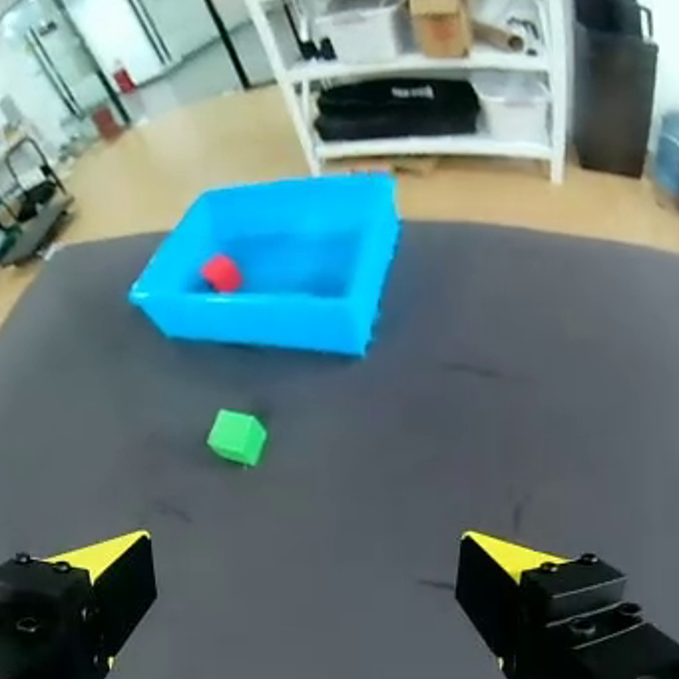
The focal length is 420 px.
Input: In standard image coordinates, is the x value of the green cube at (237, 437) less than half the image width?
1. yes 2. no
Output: 1
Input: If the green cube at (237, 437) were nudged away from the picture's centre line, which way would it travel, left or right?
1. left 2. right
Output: 1
